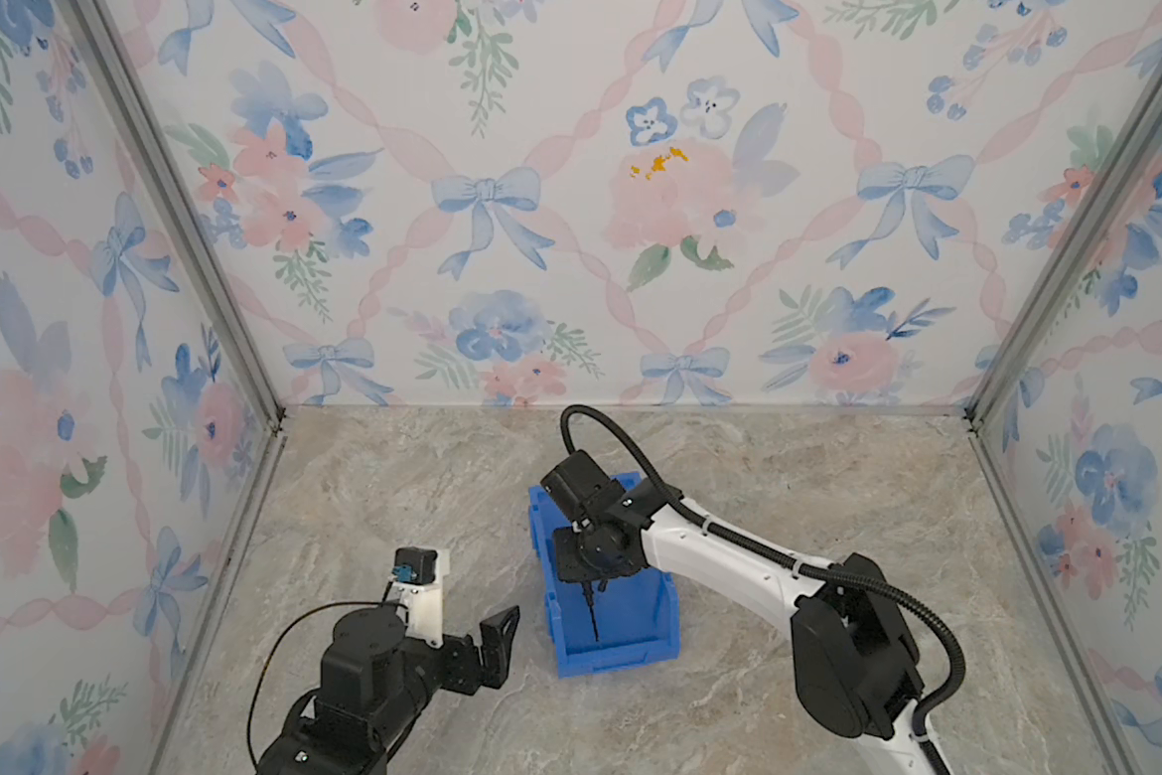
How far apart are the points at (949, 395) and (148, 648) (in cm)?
125.3
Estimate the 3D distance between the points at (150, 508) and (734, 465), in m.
0.811
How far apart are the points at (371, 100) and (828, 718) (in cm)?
84.6
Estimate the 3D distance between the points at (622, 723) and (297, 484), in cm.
61.2
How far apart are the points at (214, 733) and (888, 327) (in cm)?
108.8
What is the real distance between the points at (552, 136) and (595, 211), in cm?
11.3
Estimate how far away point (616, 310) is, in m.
1.111
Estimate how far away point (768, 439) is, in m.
1.192
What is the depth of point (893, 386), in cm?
123.2
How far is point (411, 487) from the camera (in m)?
1.133
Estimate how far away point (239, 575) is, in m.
1.040
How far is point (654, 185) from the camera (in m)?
0.968
